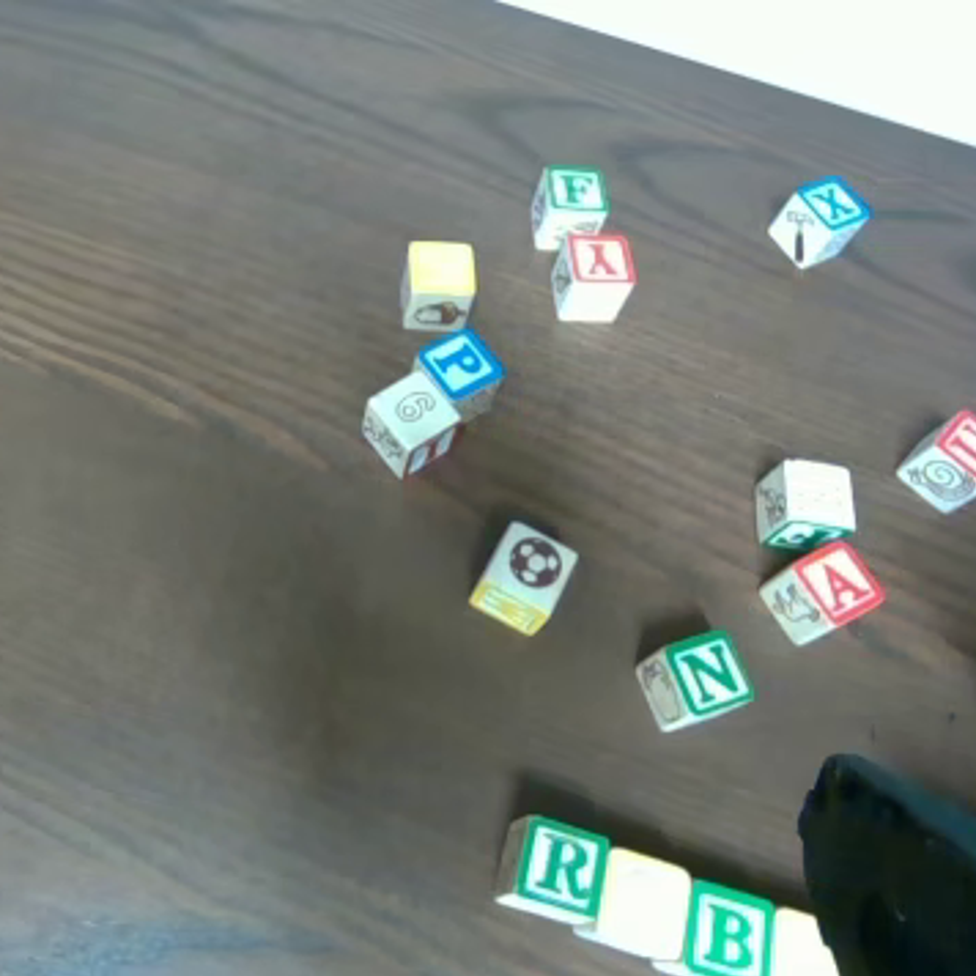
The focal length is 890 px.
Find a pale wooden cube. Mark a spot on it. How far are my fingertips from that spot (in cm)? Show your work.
Where the fingertips would meet: pixel (351, 809), depth ~ 9.5 cm
Pale wooden cube: pixel (527, 574), depth ~ 35.4 cm
Ahead = object depth - fingertip depth = 35.4 - 9.5 = 25.9 cm
Right of the fingertips ~ 6.7 cm
Down from the fingertips ~ -0.2 cm
Straight-line distance = sqrt(ahead**2 + right**2 + down**2) = sqrt(25.9**2 + 6.7**2 + (-0.2)**2) = 26.8 cm
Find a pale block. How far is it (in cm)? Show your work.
Location: (412, 423)
Edge pixels: (375, 450), (446, 397)
Apparent span = sqrt((446 - 375)**2 + (450 - 397)**2) = 89 px
Actual span ~ 3.8 cm
Depth = focal length * actual span / apparent span = 890 * 3.8 / 89 = 38.0 cm
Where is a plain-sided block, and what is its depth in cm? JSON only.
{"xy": [801, 492], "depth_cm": 38.3}
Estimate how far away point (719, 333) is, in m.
0.454
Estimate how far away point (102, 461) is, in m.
0.392
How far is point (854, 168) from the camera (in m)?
0.517
